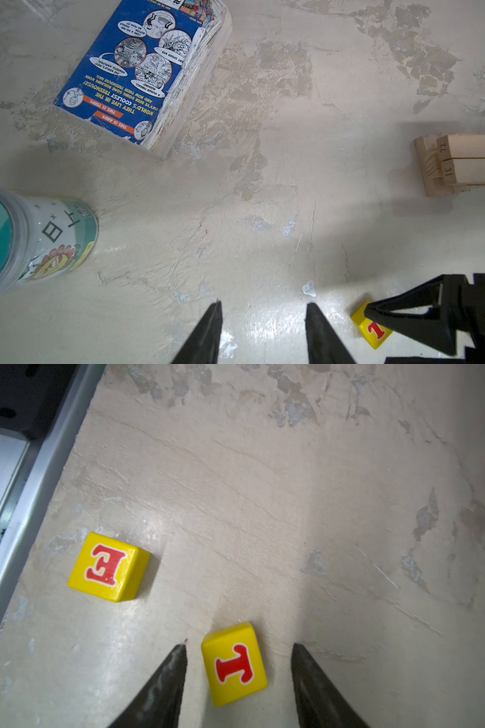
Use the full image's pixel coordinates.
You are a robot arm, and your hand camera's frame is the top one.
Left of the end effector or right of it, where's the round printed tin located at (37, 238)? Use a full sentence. The lateral correction needed for the round printed tin located at (37, 238) is to the left.
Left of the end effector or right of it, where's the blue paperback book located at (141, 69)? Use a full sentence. The lateral correction needed for the blue paperback book located at (141, 69) is to the left.
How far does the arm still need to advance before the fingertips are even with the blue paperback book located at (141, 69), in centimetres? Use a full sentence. The gripper's remaining advance to be level with the blue paperback book located at (141, 69) is 20.5 cm.
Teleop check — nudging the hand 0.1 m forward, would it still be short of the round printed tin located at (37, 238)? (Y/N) N.
